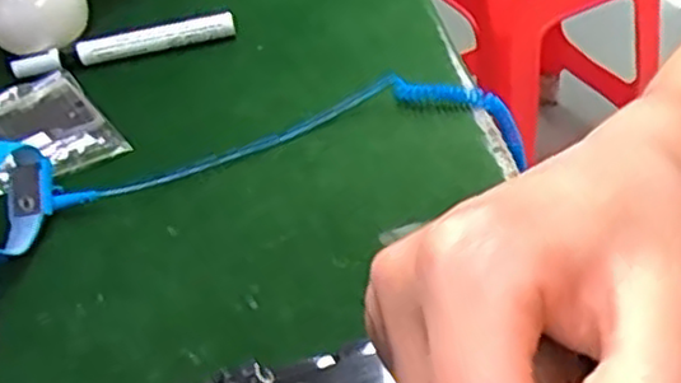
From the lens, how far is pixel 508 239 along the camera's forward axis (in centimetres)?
17.0

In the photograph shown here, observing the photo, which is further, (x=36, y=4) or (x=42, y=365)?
(x=36, y=4)

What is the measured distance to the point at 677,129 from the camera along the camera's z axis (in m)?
0.23

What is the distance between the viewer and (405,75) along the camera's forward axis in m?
0.54

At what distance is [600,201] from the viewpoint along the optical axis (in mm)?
183

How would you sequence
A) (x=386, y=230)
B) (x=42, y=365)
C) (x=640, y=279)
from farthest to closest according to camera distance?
(x=386, y=230) → (x=42, y=365) → (x=640, y=279)

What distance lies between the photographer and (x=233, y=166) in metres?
0.48

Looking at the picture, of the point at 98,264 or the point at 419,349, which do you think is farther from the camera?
the point at 98,264

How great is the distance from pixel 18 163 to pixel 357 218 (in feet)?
0.60

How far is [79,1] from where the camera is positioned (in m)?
0.58

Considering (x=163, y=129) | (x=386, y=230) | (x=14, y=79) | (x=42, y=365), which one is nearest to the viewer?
(x=42, y=365)

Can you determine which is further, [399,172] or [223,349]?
[399,172]

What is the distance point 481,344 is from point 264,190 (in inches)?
12.21

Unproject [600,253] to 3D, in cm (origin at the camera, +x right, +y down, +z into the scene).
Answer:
(5.4, 1.3, 17.5)

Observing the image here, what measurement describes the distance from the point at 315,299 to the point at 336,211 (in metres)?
0.05

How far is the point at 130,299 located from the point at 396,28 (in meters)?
0.26

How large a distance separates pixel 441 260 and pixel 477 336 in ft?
0.06

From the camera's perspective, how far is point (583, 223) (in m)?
0.18

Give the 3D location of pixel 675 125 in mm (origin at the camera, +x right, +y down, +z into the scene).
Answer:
(94, -19, 236)

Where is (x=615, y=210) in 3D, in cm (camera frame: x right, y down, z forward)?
(5.9, 0.4, 18.2)

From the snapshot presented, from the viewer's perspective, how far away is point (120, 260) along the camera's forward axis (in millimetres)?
432

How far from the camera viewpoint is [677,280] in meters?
0.17

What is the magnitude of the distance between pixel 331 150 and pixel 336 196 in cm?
4.0
